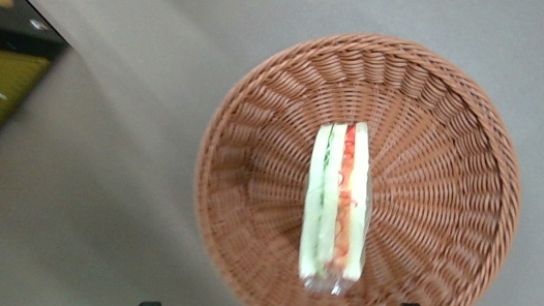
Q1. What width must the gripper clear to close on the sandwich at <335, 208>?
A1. around 5.3 centimeters

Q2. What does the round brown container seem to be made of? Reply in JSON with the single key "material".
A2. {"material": "woven wicker or wicker-like plastic"}

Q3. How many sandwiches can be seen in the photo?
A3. One sandwich

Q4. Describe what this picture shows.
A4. A packaged sandwich with white bread and red and green filling lies in a round brown woven basket on a grey surface, with a blurry yellowish and dark object in the top-left corner.

